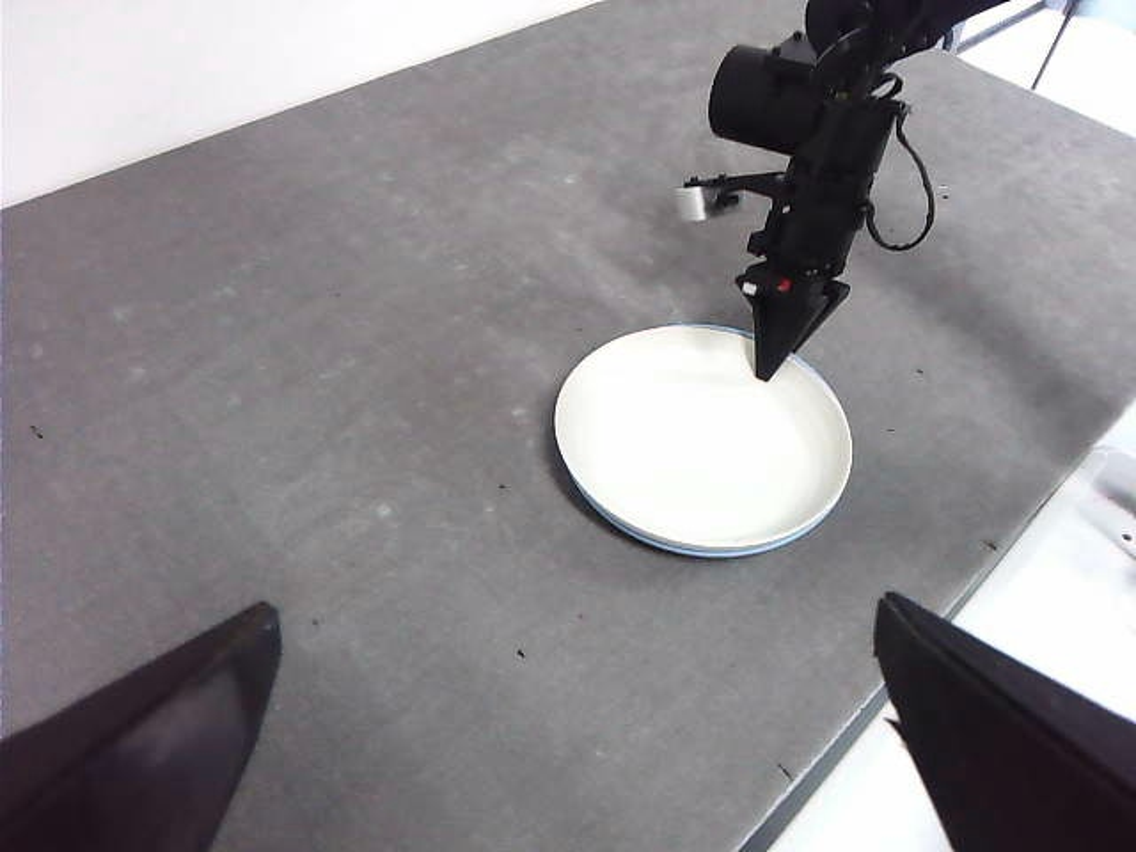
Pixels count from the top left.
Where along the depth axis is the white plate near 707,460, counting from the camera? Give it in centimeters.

56.1 centimeters

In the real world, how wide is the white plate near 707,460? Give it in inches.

8.0 inches

